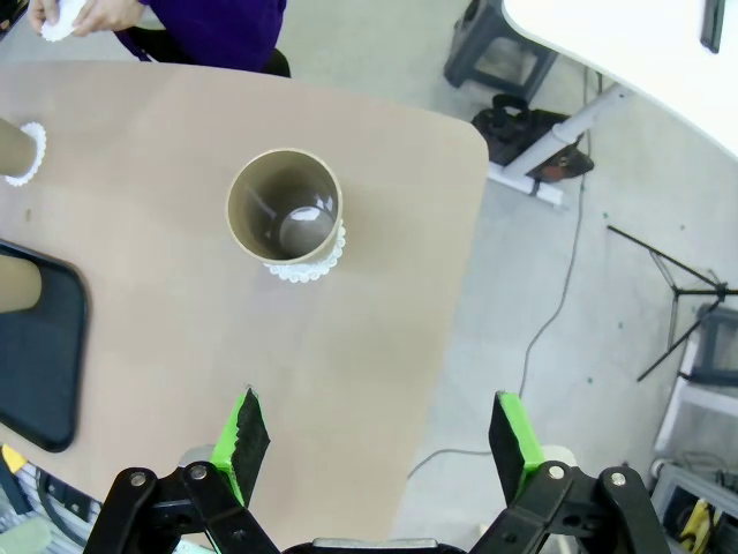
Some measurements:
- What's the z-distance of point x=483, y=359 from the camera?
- 1326mm
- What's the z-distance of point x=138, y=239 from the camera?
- 441mm
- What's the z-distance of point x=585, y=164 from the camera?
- 1139mm
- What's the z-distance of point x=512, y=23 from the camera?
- 476mm
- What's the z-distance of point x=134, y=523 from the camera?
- 73mm
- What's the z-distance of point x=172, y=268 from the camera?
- 443mm
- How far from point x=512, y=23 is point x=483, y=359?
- 1057mm
